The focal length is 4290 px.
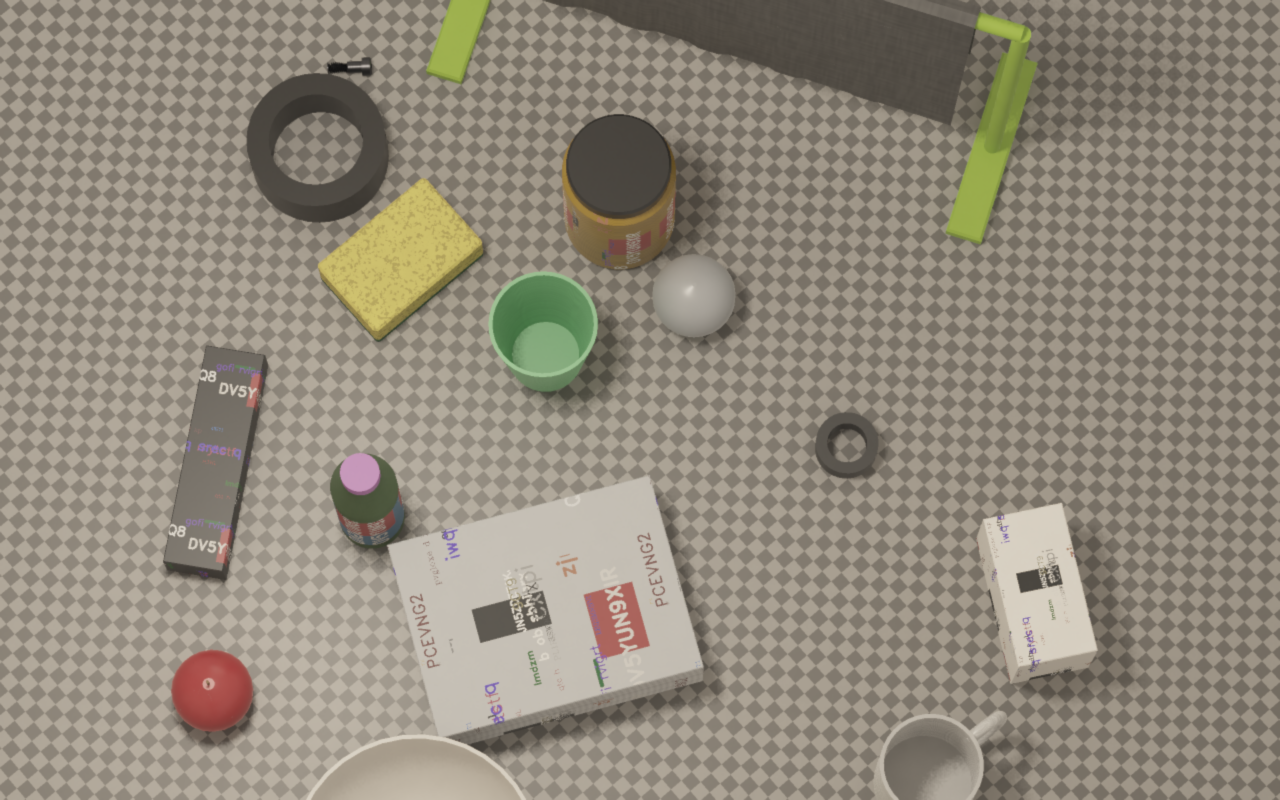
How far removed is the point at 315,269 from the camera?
3.479 meters

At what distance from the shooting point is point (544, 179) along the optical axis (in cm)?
349.8

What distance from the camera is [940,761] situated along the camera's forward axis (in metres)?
3.379

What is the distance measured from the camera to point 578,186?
333.8 centimetres

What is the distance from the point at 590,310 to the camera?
3.374m

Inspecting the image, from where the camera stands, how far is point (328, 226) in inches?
137.33

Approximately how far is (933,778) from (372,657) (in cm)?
45.3

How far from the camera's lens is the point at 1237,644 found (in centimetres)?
340.6

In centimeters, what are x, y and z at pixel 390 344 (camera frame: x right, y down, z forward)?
(-20.1, -4.5, 346.4)

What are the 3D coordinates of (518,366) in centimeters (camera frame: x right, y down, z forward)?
(-9.8, -2.7, 345.6)

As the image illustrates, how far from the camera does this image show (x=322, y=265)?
344.2 centimetres

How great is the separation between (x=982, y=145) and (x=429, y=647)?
61.5 centimetres

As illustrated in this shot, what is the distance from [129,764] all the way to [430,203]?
50.8 cm

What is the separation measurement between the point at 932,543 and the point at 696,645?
8.67 inches
